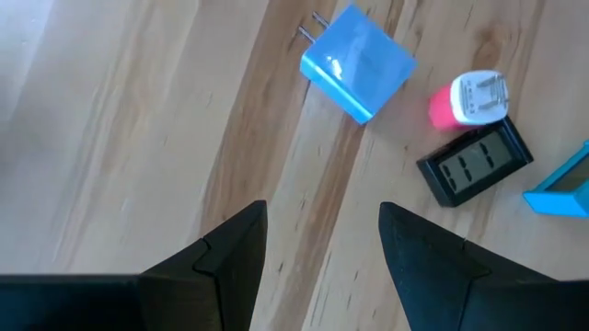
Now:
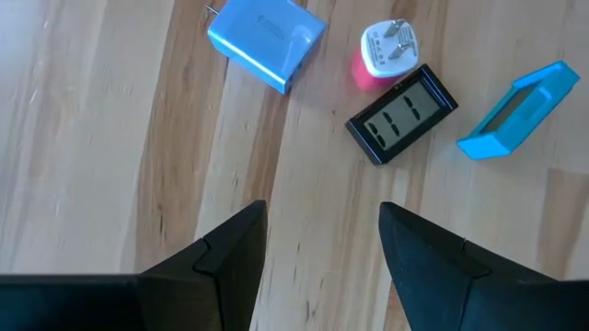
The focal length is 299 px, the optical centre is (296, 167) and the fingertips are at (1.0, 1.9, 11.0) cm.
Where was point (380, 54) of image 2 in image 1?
[471, 103]
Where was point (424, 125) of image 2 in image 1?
[496, 174]
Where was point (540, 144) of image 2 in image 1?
out of view
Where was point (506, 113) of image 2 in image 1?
[580, 173]
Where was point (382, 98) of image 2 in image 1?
[457, 142]
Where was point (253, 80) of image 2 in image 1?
[332, 106]
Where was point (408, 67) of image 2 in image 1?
[495, 119]
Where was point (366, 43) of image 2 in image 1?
[458, 90]
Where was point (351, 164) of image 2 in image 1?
[416, 201]
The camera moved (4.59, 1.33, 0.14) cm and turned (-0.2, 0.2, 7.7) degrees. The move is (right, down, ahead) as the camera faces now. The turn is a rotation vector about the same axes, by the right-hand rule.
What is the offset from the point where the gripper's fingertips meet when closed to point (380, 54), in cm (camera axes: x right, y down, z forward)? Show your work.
Match in image 1: (471, 103)
Lens distortion: small
Corrected for the turn = (471, 103) rotated by (0.2, -0.2, -7.7) degrees = (460, 79)
Shift in x = 460 − 380 = 80 px
Pixels from centre = 460 − 296 = 164 px
Depth = (focal length × move right − pixels from centre × move ahead) / shift = (299 × 4.59 − 164 × 0.14) / 80 = (1372.41 − 22.96) / 80 = 1349.45 / 80 = 16.9 cm
Right of the camera = (x − centre x) × depth / focal length = (380 − 296) × 16.9 / 299 = 4.7 cm
Down from the camera = (y − centre y) × depth / focal length = (54 − 167) × 16.9 / 299 = -6.4 cm
From the fingertips = (right, down, depth) − fingertips = (4.7, -6.4, 16.9) − (1.0, 1.9, 11.0) = (3.7, -8.3, 5.9) cm
Would closing now pinch that exact spot? no
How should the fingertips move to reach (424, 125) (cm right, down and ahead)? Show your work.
Match in image 1: (496, 174)
Lens distortion: small
Corrected for the turn = (496, 174) rotated by (0.2, -0.2, -7.7) degrees = (494, 146)
Shift in x = 494 − 424 = 70 px
Pixels from centre = 494 − 296 = 198 px
Depth = (focal length × move right − pixels from centre × move ahead) / shift = (299 × 4.59 − 198 × 0.14) / 70 = (1372.41 − 27.72) / 70 = 1344.69 / 70 = 19.2 cm
Right of the camera = (x − centre x) × depth / focal length = (424 − 296) × 19.2 / 299 = 8.2 cm
Down from the camera = (y − centre y) × depth / focal length = (125 − 167) × 19.2 / 299 = -2.7 cm
From the fingertips = (right, down, depth) − fingertips = (8.2, -2.7, 19.2) − (1.0, 1.9, 11.0) = (7.2, -4.6, 8.2) cm
Would closing now pinch that exact spot? no
